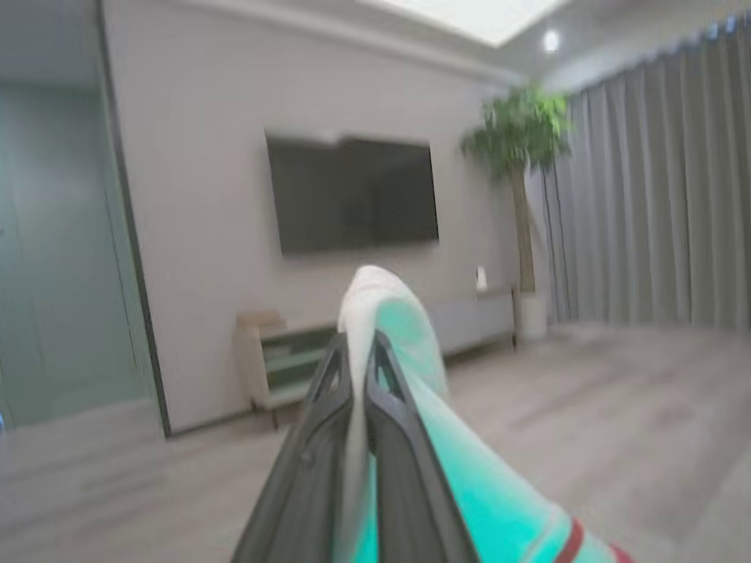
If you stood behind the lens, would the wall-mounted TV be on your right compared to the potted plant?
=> no
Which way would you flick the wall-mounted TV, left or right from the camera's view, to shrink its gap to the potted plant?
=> right
